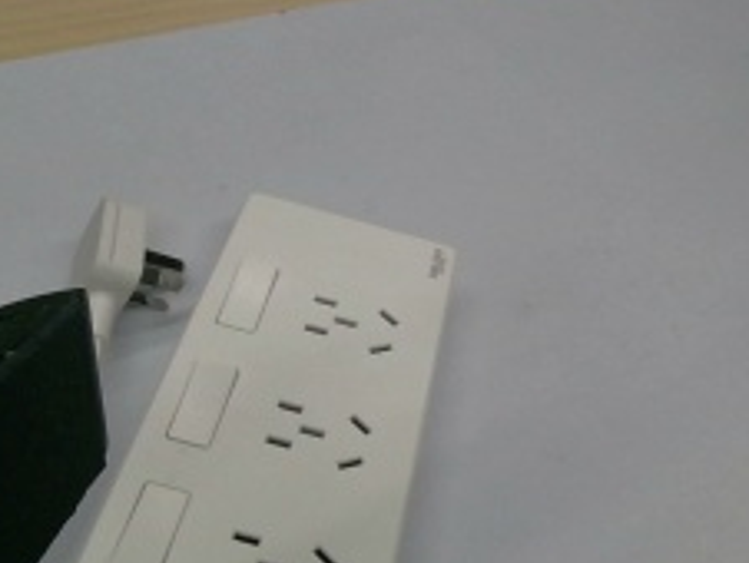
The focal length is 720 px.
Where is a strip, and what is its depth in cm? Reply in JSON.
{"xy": [280, 458], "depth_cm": 22.2}
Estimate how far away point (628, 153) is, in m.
0.37
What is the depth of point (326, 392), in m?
0.24
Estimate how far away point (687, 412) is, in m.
0.29
